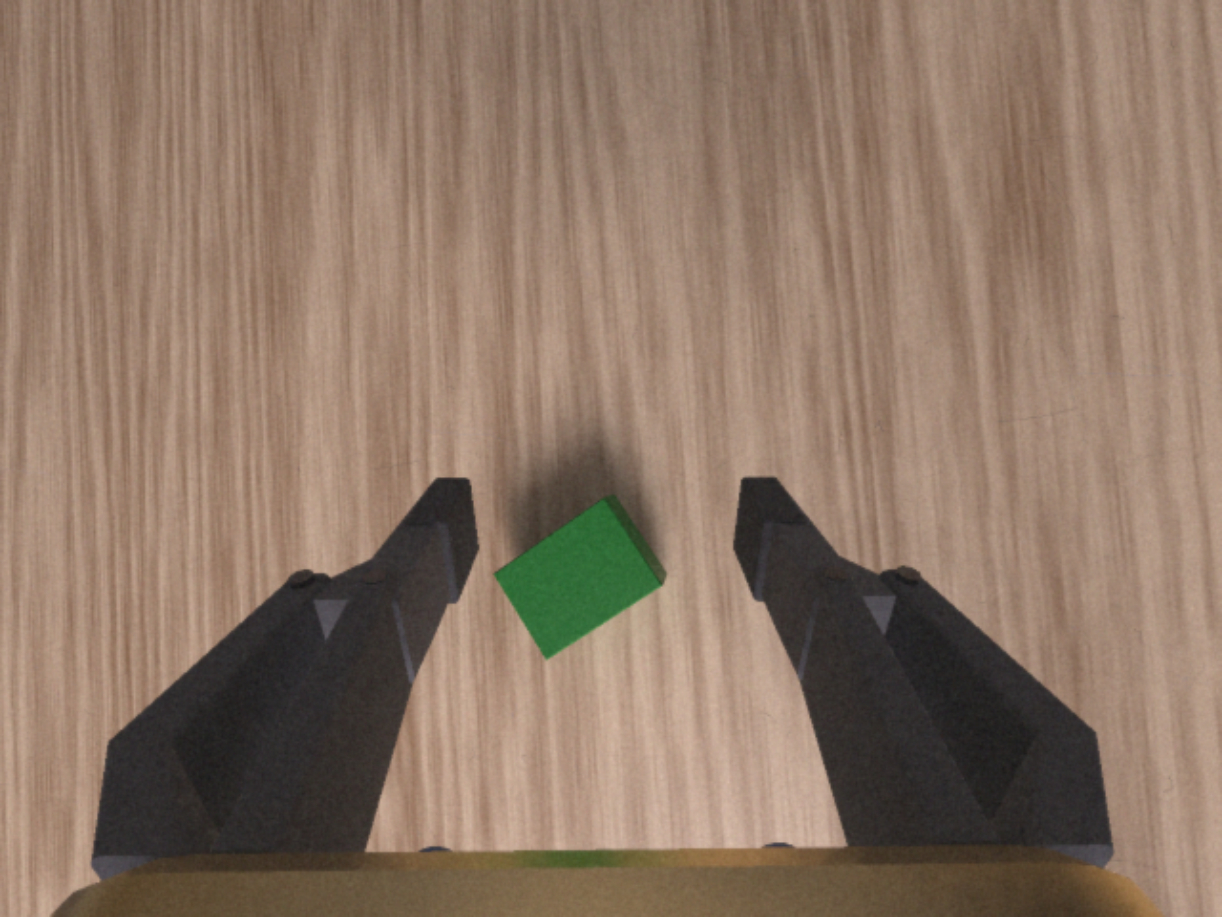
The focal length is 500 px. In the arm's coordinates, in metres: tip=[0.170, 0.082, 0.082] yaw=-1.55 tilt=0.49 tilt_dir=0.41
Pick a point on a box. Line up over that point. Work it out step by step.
Box: pixel (581, 575)
Where the gripper would land: (647, 496)
Gap right in the image ≈ -0.028 m
Gap up in the image ≈ -0.035 m
Image right, in the arm's axes = (cos(yaw), sin(yaw)) = (cos(-1.55), sin(-1.55)) = (0.021, -1.000)
Image up, in the arm's axes = (-sin(yaw), cos(yaw)) = (1.000, 0.021)
Move = gap right × image right + gap up × image up = -0.028 × (0.021, -1.000) + (-0.035) × (1.000, 0.021) = (-0.036, 0.027) m
Target = tip + move = (0.170, 0.082) + (-0.036, 0.027) = (0.134, 0.109) m
Distance to move = √((-0.036)² + 0.027²) = 0.045 m
Lined up before the move (within 0.02 m)? 0.045 ≥ 0.02, so no
